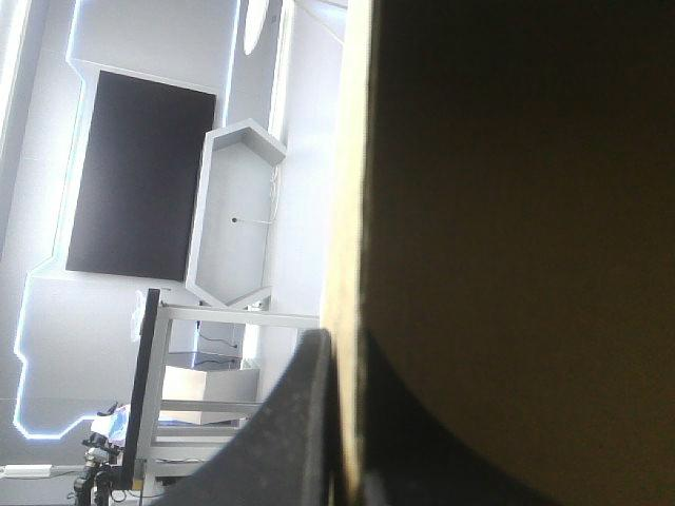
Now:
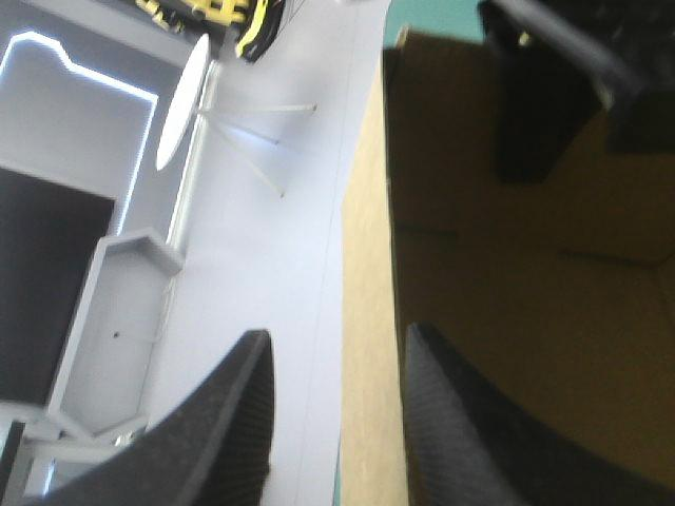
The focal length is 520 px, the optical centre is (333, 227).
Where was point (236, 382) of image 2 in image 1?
on the gripper
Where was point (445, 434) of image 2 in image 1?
on the gripper
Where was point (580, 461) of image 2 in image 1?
on the gripper
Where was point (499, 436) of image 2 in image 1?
on the gripper
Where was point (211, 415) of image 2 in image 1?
on the gripper
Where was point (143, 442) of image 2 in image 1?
on the gripper
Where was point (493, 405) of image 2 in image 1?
on the gripper
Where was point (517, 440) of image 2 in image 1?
on the gripper
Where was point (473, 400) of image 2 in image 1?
on the gripper
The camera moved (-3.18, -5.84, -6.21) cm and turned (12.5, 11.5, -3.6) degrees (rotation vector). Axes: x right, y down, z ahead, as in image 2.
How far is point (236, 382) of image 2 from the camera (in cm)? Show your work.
In image 1: it moves with the camera, so can't triangulate
Depth ≈ 9.1 cm
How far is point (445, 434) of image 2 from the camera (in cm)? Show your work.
In image 1: it moves with the camera, so can't triangulate
Depth ≈ 8.5 cm
